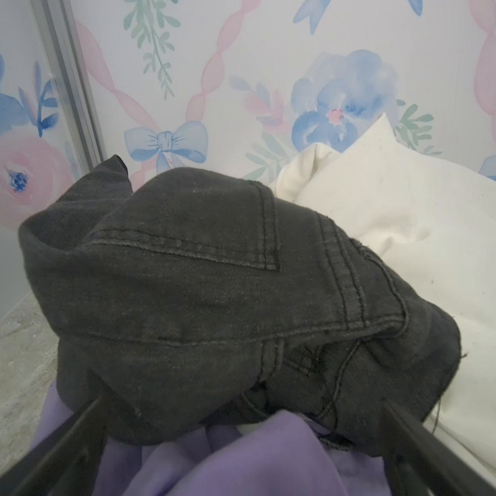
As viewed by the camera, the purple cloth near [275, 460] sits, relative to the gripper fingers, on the right.
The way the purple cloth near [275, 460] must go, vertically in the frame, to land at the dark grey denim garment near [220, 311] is up.
